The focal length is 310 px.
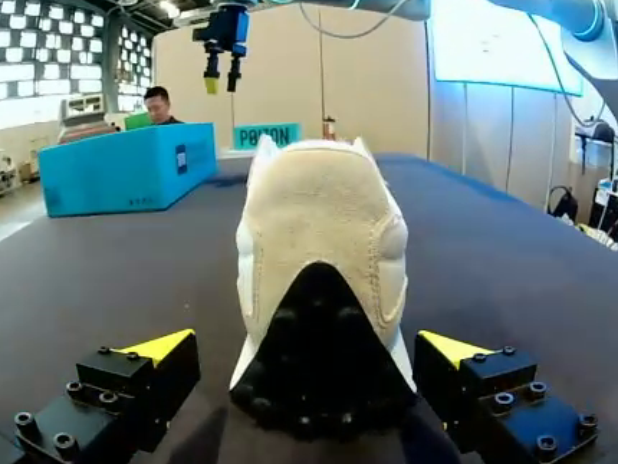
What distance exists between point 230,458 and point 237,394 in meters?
0.03

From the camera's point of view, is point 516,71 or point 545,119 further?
point 545,119

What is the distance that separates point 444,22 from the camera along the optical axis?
1529mm

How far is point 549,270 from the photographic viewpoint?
0.773 feet

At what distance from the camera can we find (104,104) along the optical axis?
114.46 inches

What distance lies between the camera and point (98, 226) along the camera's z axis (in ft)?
1.32

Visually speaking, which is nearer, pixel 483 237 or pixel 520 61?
pixel 483 237

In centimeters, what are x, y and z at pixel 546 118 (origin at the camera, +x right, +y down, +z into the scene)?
(206.8, -96.0, 189.7)

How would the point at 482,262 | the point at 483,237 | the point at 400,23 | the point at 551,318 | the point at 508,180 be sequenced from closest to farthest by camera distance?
the point at 551,318 < the point at 482,262 < the point at 483,237 < the point at 400,23 < the point at 508,180

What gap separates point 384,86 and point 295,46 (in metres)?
0.77

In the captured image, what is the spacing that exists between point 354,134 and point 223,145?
113.6 centimetres

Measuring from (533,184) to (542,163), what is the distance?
0.708 ft

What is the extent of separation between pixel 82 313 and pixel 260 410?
182 millimetres

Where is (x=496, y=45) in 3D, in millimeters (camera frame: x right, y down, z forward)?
(1196, -1171, 1382)

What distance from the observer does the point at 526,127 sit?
6.520ft

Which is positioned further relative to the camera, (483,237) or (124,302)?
(483,237)

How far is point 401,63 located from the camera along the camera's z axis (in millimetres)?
1939

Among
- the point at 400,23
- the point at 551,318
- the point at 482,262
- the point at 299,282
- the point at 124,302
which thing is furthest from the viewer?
the point at 400,23

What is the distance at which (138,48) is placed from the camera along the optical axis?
198.00 inches

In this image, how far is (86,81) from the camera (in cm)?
442.1

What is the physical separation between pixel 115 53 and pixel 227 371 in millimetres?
7084

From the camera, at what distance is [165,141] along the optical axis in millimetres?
461

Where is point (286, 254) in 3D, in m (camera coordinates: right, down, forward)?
(-0.007, 0.008, 0.101)
